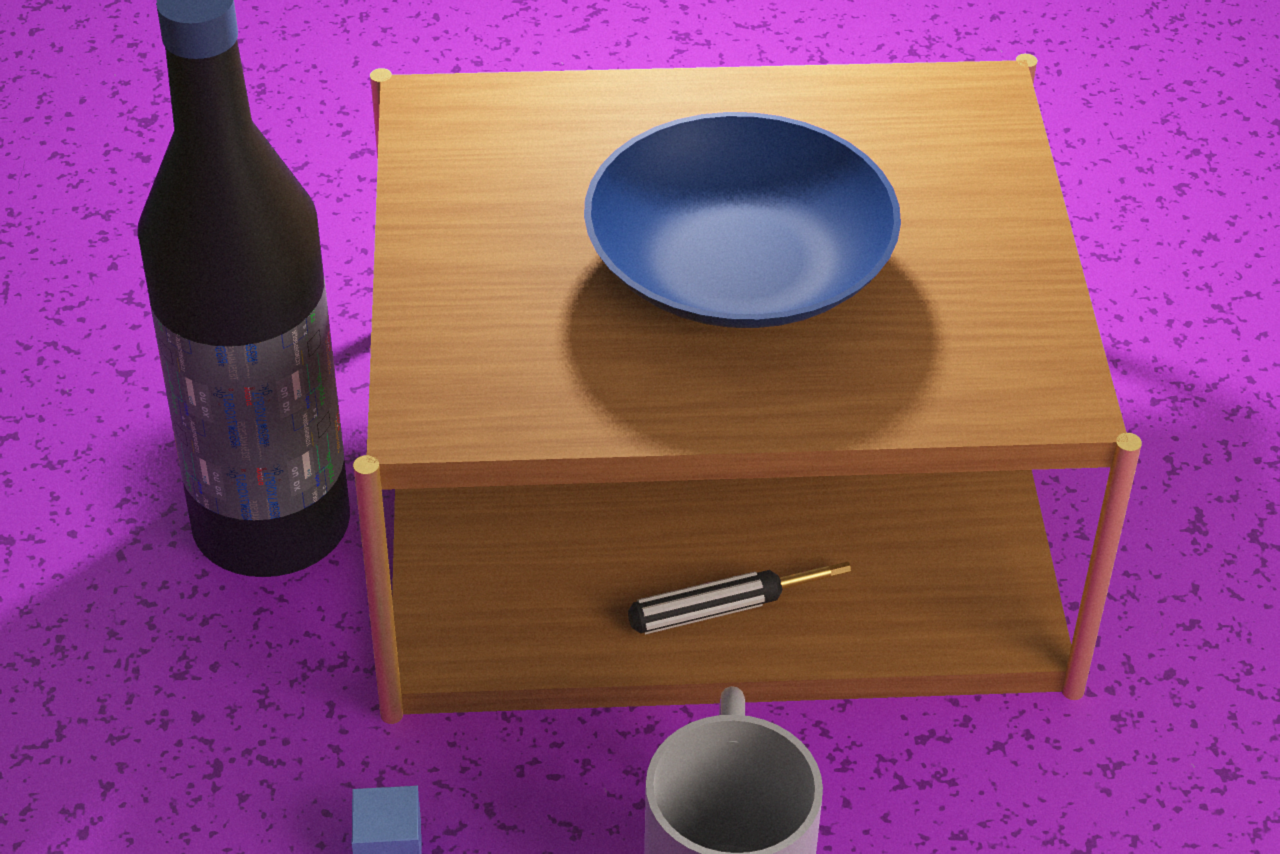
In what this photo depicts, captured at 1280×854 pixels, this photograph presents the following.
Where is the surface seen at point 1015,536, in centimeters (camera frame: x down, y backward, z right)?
(5.2, -113.5, 17.7)

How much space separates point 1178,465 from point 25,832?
57.2cm

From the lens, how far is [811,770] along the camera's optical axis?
946 millimetres

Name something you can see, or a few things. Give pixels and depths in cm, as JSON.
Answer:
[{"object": "mug", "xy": [732, 788], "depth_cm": 99.6}, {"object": "bottle", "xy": [240, 316], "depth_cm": 101.3}]

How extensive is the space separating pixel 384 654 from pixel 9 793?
6.86 inches

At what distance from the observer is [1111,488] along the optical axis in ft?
3.242

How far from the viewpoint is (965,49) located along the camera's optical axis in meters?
1.423

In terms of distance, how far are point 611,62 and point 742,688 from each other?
0.474 m

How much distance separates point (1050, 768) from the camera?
3.477 ft

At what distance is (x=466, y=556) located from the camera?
1.122 m

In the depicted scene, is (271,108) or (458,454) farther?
(271,108)

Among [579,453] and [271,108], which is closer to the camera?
[579,453]

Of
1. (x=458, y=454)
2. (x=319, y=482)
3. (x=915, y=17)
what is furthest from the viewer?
(x=915, y=17)

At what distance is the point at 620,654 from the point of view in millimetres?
1083

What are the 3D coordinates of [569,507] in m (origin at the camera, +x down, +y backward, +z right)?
(0.038, -1.145, -0.033)

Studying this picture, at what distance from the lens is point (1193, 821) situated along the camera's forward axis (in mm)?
1041

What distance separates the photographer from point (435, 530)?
113.3 centimetres

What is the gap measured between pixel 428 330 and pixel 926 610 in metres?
0.268
